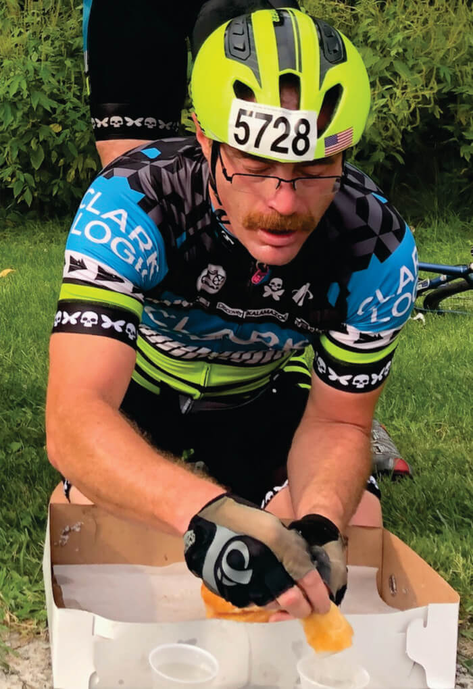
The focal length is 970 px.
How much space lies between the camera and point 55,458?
2.65m

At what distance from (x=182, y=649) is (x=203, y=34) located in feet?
7.11

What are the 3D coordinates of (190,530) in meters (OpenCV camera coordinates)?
(-0.11, 0.42, 2.22)

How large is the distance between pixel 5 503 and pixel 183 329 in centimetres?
117

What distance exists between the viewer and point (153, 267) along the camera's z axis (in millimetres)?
2836

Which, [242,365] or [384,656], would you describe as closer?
[384,656]

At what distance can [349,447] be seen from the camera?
9.86 feet

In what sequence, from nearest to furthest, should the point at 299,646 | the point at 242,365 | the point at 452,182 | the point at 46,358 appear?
1. the point at 299,646
2. the point at 242,365
3. the point at 46,358
4. the point at 452,182

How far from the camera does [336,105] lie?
2617 mm

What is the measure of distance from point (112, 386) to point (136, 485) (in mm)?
349

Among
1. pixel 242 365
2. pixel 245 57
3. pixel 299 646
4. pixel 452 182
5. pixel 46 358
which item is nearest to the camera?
pixel 299 646

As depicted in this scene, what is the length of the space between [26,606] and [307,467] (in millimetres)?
975

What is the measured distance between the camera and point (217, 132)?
263cm

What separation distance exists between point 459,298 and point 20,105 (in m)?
4.86

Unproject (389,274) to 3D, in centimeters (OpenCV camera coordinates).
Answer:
(47, -21, 297)

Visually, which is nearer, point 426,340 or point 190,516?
point 190,516

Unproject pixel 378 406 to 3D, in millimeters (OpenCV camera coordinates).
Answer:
(760, 334, 5207)

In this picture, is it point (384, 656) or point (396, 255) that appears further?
point (396, 255)

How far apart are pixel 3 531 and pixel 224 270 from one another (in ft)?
4.37

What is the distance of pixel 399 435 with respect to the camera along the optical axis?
486 cm

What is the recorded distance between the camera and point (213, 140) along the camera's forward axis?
8.80 ft

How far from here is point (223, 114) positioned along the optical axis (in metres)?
2.60

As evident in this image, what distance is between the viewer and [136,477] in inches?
94.6
